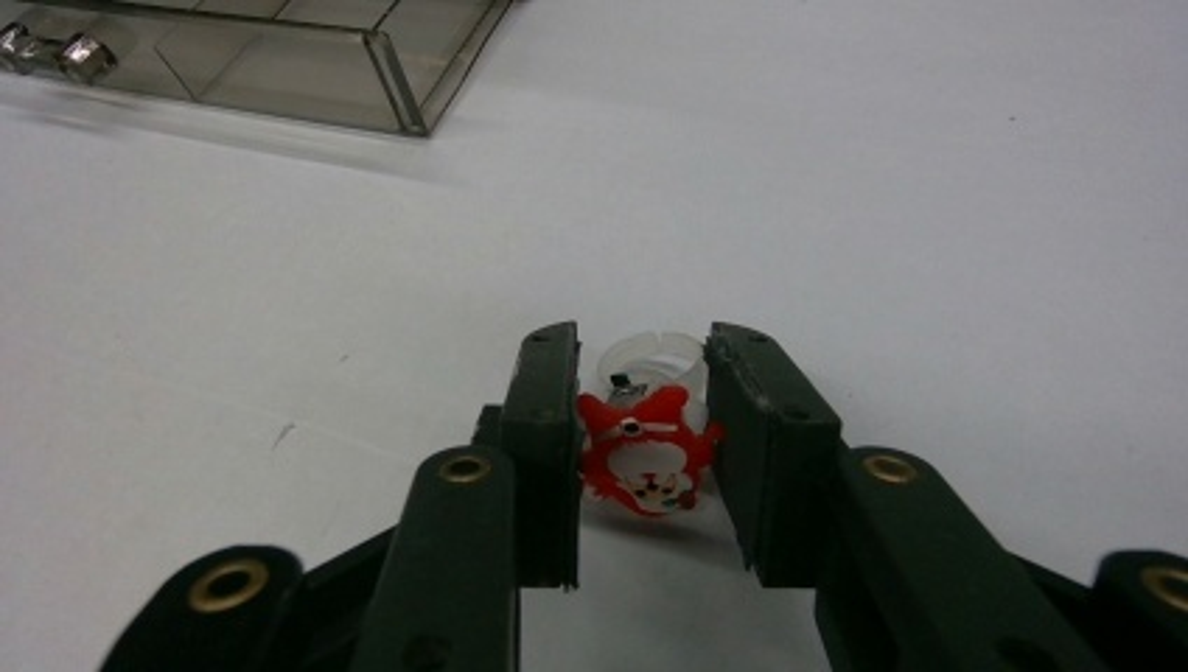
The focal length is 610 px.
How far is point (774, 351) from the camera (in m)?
0.087
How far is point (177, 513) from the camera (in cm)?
11.2
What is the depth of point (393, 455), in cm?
11.5
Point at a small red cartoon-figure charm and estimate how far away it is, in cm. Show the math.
Pixel: (645, 457)
Opposite edges: (648, 397), (658, 517)
Span in the image = √((658 − 648)² + (517 − 397)²) = 120 px
Physical span ≈ 1.8 cm
Distance from the camera = focal length × physical span / span in the image = 610 × 1.8 / 120 = 9.2 cm
